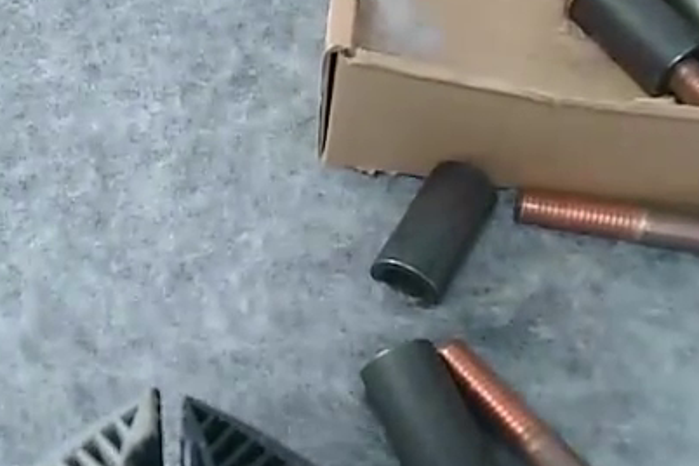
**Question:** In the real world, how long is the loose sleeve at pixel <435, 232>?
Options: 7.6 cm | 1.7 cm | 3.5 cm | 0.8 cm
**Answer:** 3.5 cm

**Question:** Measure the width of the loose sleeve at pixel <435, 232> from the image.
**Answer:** 1.7 cm.

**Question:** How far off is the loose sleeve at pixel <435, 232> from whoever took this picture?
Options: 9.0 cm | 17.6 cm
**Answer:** 17.6 cm

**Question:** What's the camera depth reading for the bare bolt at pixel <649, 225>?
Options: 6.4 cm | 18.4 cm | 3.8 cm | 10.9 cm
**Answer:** 18.4 cm

